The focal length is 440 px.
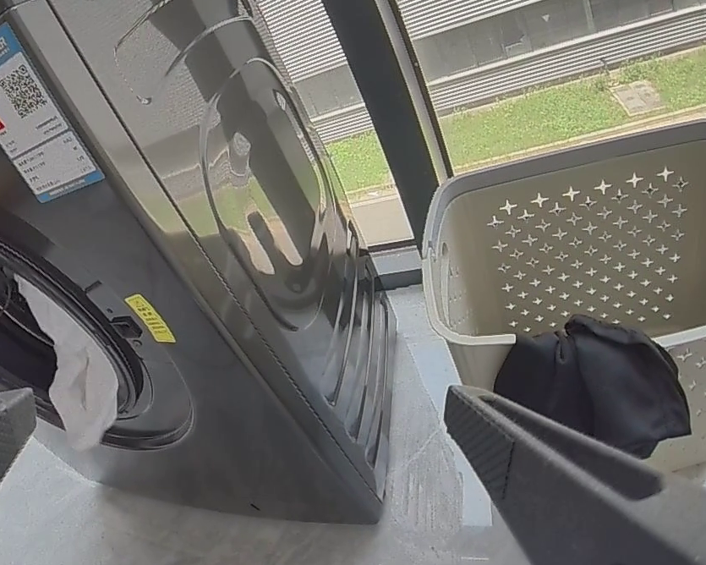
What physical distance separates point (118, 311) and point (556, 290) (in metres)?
0.61

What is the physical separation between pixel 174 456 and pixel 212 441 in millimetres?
117

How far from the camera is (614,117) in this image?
2.480ft

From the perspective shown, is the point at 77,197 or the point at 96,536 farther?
the point at 96,536

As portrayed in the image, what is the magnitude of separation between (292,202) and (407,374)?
19.46 inches

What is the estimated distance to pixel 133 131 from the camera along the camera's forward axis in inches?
9.57

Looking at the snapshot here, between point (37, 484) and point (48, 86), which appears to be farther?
point (37, 484)

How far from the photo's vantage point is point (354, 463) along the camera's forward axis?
57.4 centimetres

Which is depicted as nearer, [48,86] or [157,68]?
[48,86]

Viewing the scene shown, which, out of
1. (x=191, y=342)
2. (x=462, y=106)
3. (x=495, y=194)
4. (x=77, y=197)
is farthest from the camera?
(x=462, y=106)

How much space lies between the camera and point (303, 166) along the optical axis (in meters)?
0.52

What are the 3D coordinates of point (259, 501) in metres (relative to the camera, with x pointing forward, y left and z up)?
(0.657, 0.128, -0.342)

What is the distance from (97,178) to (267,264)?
18.2 centimetres

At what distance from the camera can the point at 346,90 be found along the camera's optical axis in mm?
696

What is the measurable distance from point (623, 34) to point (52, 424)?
116.4 cm

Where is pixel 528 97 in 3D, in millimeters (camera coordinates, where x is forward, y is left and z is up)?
(758, -335, 319)

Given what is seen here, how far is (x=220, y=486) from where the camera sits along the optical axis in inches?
25.10

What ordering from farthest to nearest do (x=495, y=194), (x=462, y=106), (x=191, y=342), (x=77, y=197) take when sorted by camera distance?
(x=462, y=106) > (x=495, y=194) > (x=191, y=342) > (x=77, y=197)

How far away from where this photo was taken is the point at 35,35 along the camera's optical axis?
178 millimetres

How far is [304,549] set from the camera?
2.211 feet

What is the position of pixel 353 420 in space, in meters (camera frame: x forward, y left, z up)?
(0.575, -0.004, -0.177)

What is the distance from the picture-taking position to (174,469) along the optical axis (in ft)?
2.04

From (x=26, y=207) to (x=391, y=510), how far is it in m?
0.67
